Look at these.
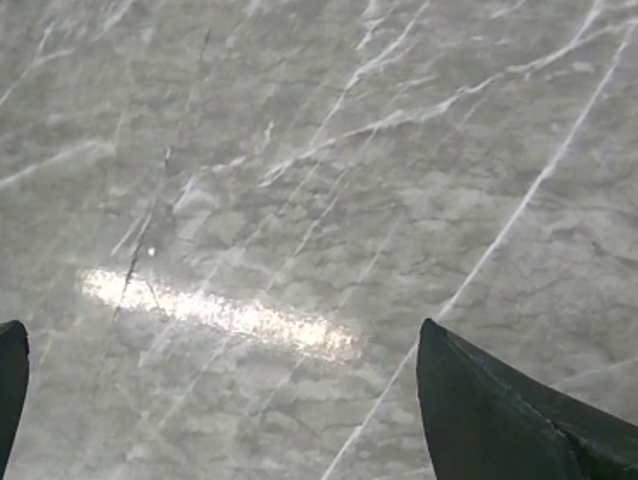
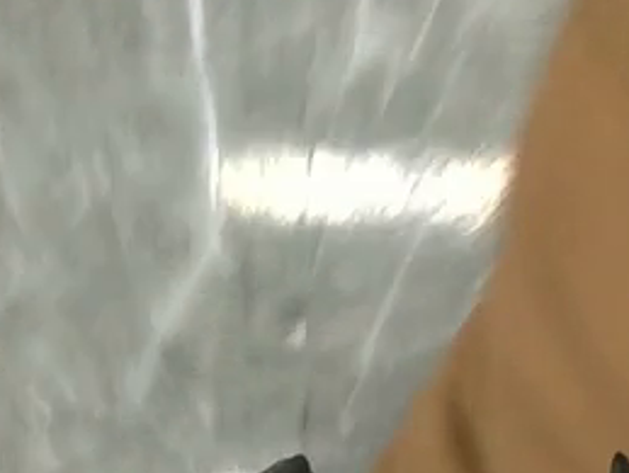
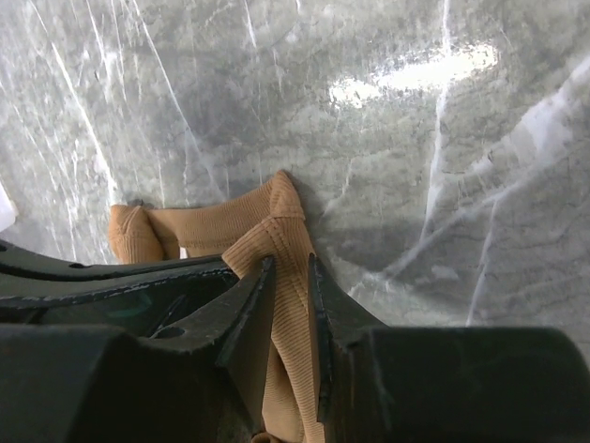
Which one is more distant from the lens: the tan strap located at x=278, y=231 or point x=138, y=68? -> Point x=138, y=68
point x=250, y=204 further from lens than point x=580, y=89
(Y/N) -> Y
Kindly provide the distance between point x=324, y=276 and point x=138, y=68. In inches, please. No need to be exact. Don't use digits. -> Six inches
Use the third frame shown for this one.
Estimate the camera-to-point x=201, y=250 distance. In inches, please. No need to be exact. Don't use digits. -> Eight inches
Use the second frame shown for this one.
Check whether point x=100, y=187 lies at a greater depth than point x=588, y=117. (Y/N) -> Y
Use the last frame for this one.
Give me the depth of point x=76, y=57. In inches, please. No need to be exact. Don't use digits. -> Nine inches
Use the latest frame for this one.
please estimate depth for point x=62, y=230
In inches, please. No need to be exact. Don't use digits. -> Fifteen inches
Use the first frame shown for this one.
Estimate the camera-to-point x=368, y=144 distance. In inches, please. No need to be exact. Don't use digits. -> Fourteen inches
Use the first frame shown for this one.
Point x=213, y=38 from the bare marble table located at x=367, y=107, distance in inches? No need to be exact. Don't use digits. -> Four inches
